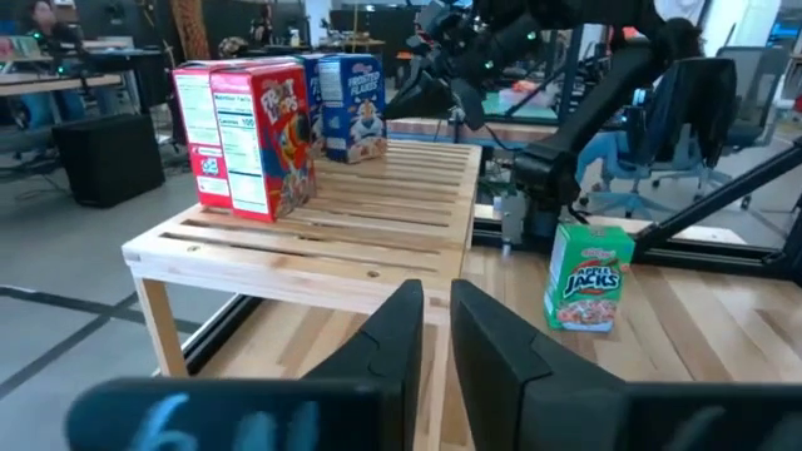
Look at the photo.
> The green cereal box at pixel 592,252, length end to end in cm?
I'd guess 12.7 cm.
